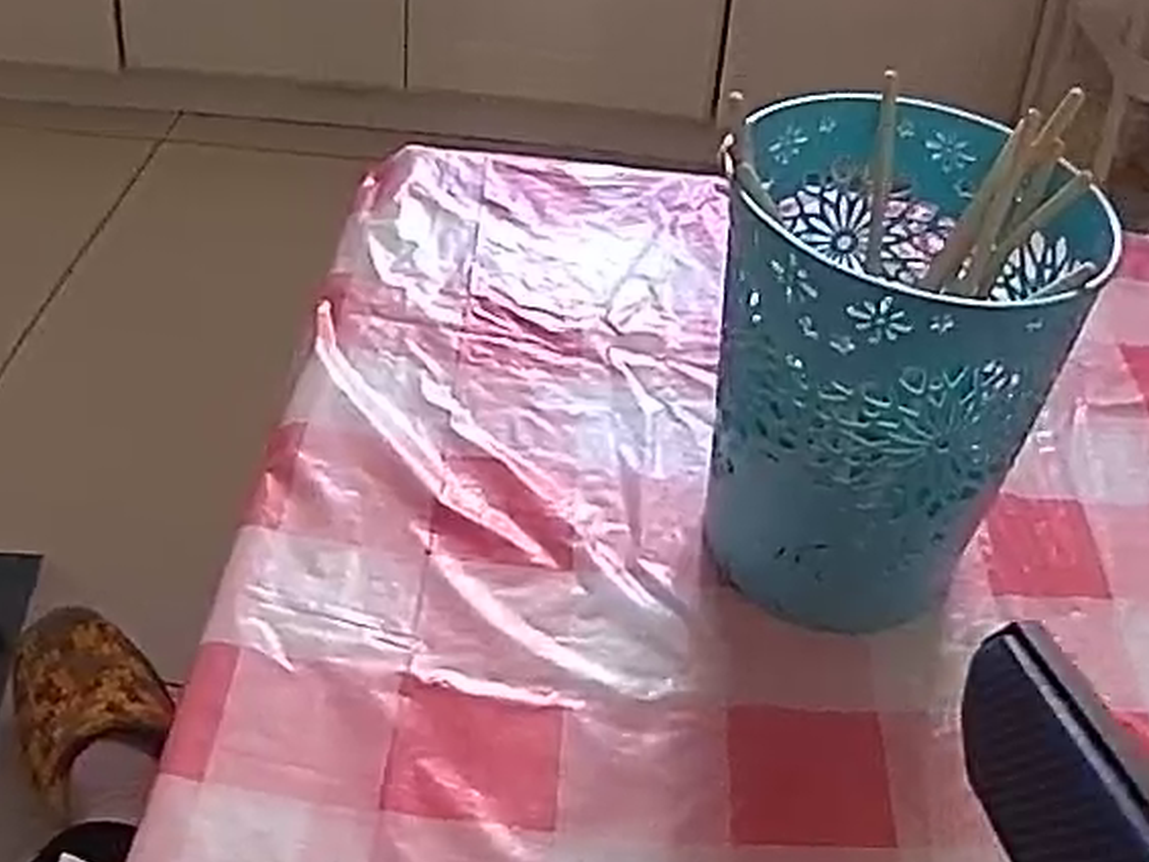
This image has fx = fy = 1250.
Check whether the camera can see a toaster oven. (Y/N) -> N
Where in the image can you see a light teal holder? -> (889, 387)
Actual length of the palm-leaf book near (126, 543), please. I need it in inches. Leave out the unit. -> not in this picture
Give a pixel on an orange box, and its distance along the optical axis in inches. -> no orange box in this image
